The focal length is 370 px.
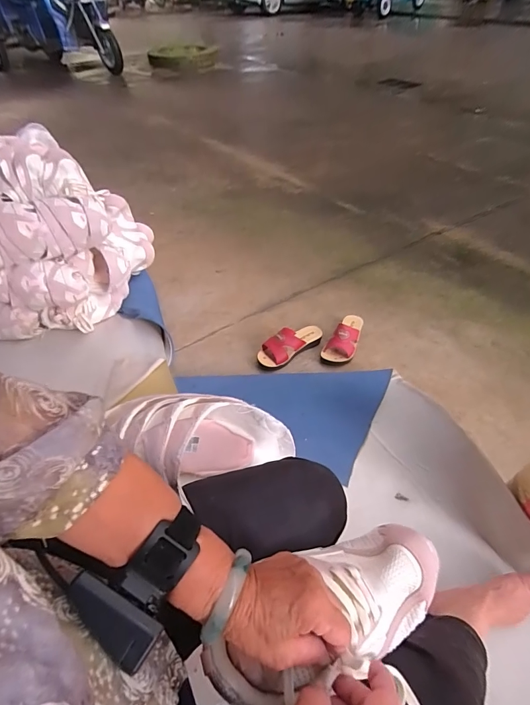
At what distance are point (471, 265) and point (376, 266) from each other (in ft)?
1.334

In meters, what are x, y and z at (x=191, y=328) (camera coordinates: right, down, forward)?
(-0.230, -0.076, 1.196)

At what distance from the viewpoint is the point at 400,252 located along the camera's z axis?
5.077 ft

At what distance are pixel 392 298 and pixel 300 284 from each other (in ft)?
1.089

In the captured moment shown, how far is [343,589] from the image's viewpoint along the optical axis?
32.3 cm

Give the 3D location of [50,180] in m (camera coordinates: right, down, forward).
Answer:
(-0.591, -0.477, 1.084)

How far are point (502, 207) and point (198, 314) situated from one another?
5.452 feet

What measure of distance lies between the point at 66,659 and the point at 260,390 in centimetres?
78.6

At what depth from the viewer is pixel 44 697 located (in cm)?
16.2

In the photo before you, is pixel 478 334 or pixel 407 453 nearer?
pixel 407 453

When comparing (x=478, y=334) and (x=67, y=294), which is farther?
(x=478, y=334)

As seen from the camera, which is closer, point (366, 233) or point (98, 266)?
point (98, 266)

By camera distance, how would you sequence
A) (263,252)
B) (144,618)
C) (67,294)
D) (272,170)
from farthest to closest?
(272,170)
(263,252)
(67,294)
(144,618)

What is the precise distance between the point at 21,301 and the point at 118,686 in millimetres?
1065

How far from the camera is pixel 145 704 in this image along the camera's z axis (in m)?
0.243

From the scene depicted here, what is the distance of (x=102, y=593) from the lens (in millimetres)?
247

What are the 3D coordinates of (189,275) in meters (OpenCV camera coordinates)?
(-0.272, -0.280, 1.387)

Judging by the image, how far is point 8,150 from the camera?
1.111 metres

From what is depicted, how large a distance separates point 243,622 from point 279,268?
1.262 meters

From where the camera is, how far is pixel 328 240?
1.630 meters

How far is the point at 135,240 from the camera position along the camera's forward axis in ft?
4.059

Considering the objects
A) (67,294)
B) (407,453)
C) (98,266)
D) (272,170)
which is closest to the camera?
(407,453)

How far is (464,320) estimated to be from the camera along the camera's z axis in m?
1.242
